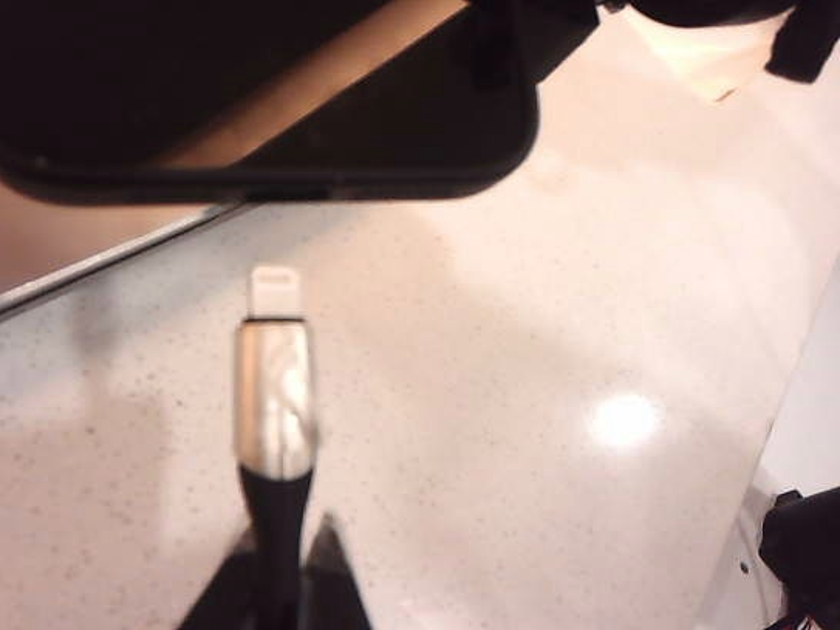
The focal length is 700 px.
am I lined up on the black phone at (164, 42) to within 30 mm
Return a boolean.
false
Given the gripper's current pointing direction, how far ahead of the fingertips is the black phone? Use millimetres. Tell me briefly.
29 mm forward.
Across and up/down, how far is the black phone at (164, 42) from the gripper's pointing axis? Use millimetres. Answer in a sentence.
Move the gripper 16 mm left and 59 mm up.
